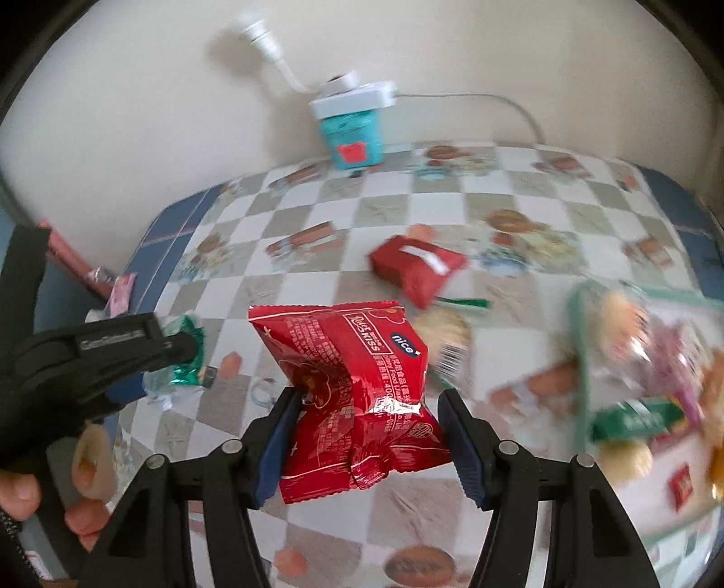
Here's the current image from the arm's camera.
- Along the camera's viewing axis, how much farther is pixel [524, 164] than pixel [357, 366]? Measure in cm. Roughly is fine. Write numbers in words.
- twenty-two centimetres
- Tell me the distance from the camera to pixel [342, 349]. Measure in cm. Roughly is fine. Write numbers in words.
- nine centimetres
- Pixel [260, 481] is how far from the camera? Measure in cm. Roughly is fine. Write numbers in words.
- six centimetres
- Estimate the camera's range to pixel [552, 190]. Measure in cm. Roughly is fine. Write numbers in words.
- twenty-eight centimetres
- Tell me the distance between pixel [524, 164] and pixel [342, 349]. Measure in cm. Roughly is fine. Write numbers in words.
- thirty-nine centimetres
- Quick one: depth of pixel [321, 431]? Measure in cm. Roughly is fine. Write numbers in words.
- nine centimetres
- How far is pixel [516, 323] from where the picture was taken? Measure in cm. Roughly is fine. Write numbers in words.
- twenty-one centimetres
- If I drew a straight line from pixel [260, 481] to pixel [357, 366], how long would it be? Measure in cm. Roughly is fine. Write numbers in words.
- five centimetres
